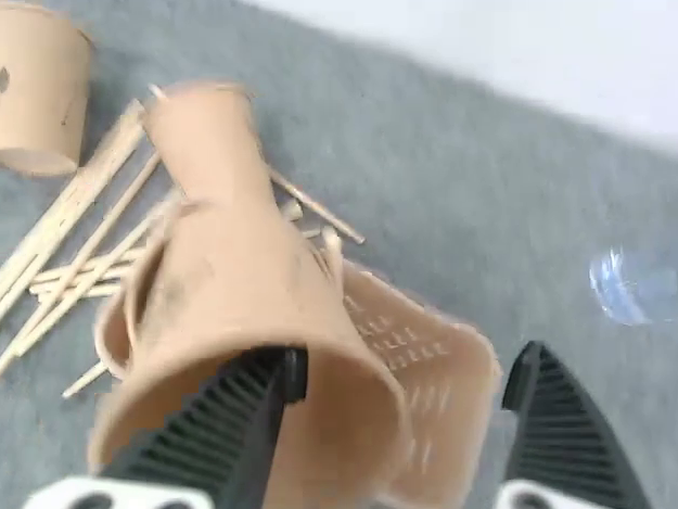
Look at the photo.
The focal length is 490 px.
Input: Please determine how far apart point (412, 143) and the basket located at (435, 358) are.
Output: Around 0.234 metres, point to point.
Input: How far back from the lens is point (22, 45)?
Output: Its depth is about 0.301 metres.
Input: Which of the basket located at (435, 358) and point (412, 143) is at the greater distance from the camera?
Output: That would be point (412, 143).
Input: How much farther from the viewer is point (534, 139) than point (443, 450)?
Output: by 0.248 metres
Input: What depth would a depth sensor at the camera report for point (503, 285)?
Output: 0.403 metres or so.
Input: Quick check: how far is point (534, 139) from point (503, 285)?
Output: 0.155 metres
